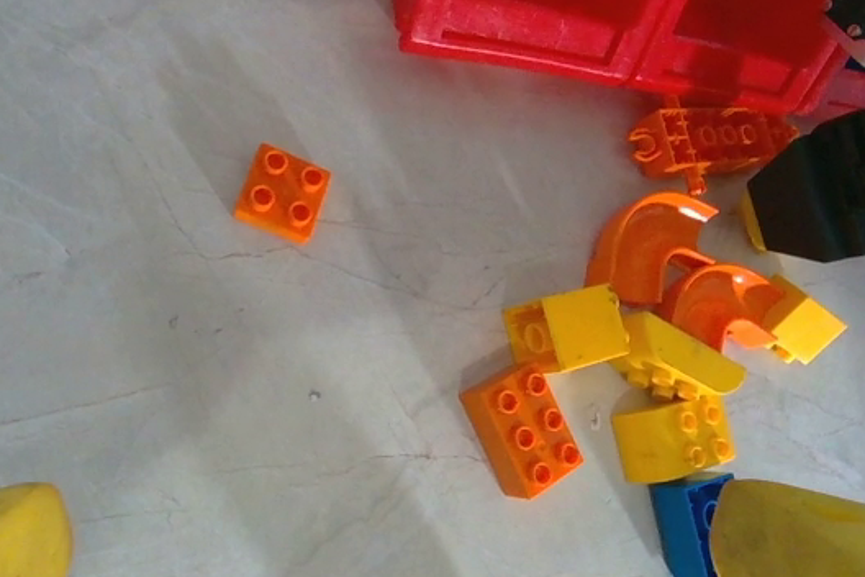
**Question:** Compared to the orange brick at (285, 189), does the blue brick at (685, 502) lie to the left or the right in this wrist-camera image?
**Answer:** right

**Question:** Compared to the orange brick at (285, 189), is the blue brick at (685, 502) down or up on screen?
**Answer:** down

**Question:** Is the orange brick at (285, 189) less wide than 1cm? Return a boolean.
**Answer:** false

